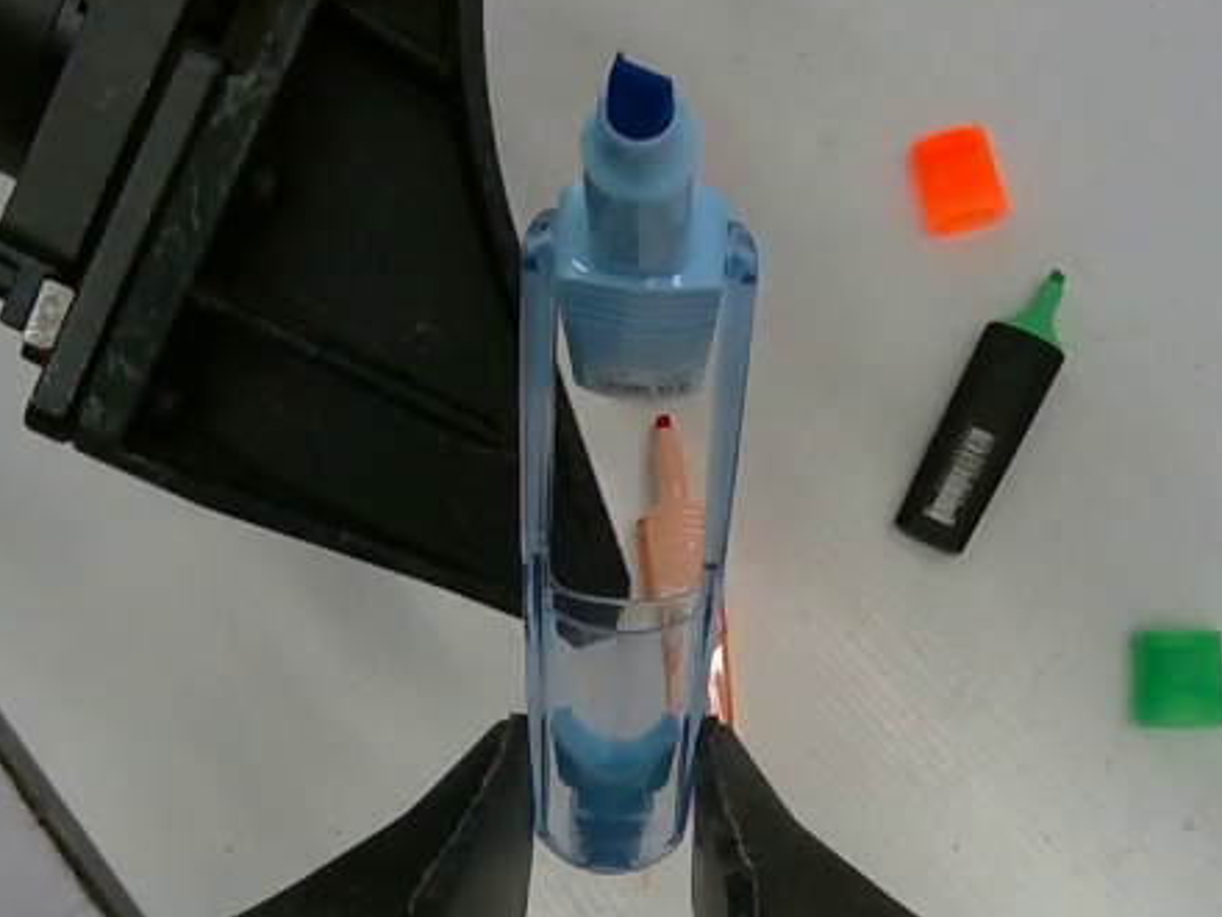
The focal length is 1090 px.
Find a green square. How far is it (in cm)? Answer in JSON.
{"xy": [1176, 662], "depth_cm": 33.5}
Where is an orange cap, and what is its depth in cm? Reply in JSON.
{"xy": [959, 190], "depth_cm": 35.9}
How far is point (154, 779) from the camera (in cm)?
37.0
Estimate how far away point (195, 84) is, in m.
0.13
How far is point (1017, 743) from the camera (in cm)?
34.7
